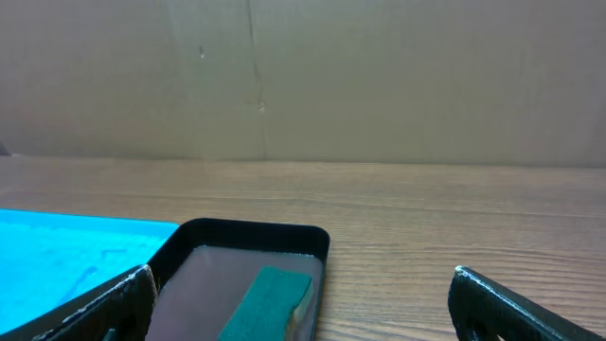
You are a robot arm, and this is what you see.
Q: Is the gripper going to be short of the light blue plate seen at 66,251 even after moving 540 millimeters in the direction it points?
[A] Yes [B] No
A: [B] No
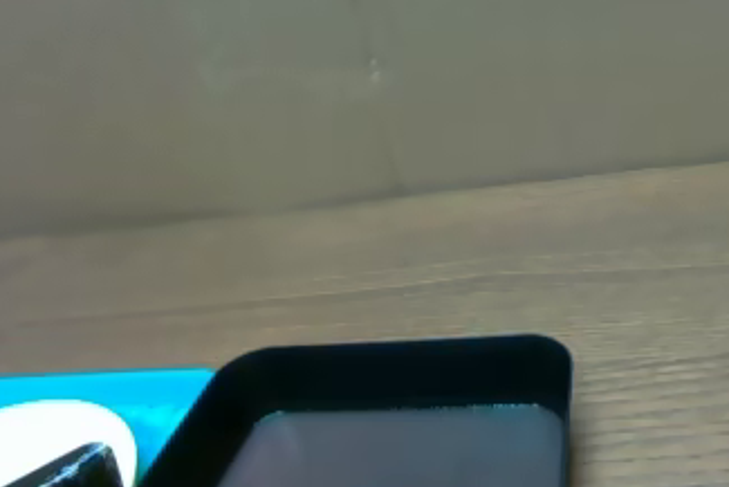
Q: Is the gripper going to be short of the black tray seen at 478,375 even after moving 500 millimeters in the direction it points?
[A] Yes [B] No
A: [B] No
